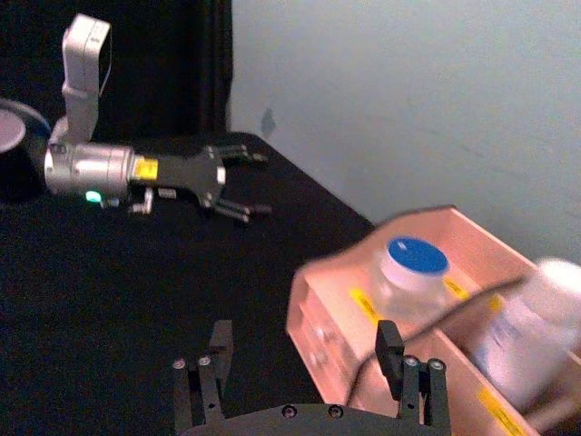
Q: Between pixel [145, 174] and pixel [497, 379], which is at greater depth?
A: pixel [145, 174]
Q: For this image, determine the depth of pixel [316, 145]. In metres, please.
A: 0.709
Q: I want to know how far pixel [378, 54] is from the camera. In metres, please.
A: 0.529
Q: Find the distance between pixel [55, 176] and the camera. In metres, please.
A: 0.343
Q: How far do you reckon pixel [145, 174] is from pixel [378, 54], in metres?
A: 0.379
